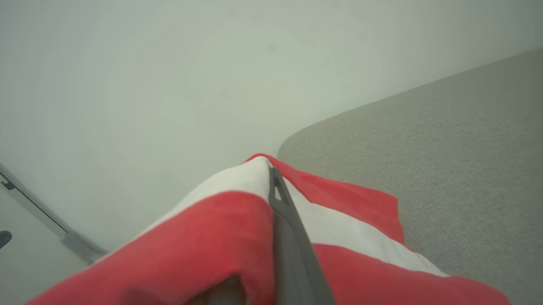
Between the seat at (458, 152) and the surface at (189, 113), the more distant from the lens is the surface at (189, 113).
In this photo, of the surface at (480, 115) and the surface at (494, 77), the one closer to the camera is the surface at (480, 115).
The Euclidean distance from the surface at (480, 115) to the seat at (458, 152) measures 10.3 cm.
Of the surface at (84, 130) and the surface at (145, 70), the camera is closer to the surface at (145, 70).
Looking through the camera, the surface at (115, 12) is about 44.2 cm away.
The real-world distance between the surface at (189, 113) and the surface at (494, 77) is approximately 68.7 cm.
